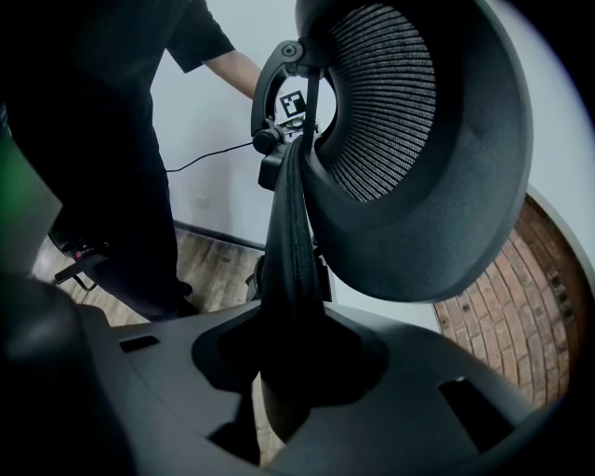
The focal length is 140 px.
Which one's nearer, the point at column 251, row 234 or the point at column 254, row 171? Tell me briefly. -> Should be the point at column 254, row 171.
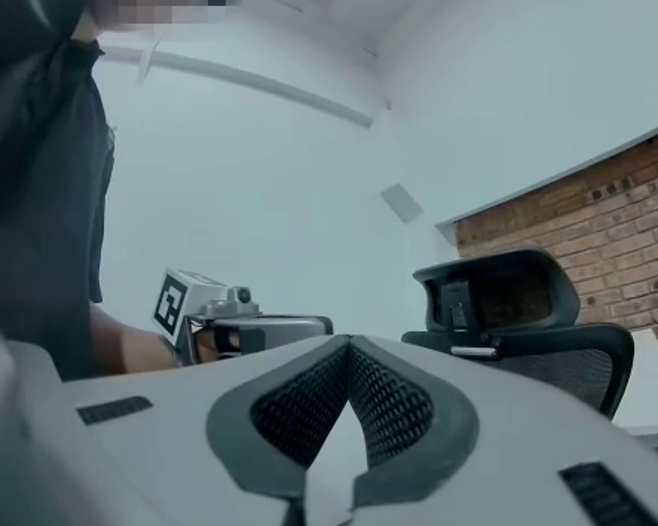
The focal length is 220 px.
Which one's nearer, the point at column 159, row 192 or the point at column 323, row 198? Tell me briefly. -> Should be the point at column 159, row 192.
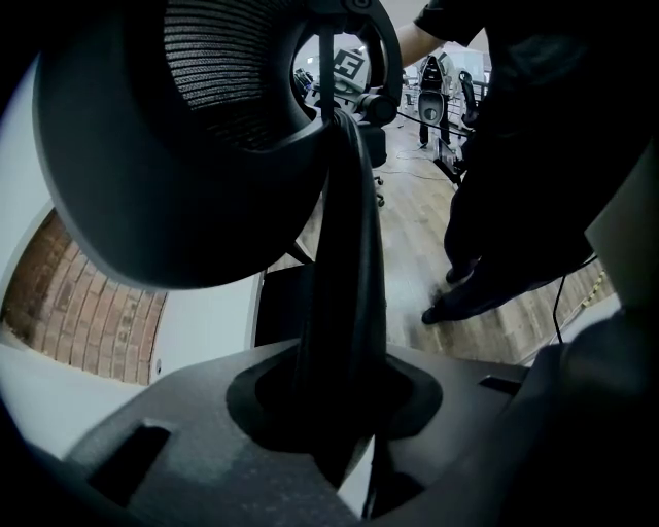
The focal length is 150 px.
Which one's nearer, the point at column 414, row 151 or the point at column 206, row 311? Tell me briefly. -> Should be the point at column 206, row 311.
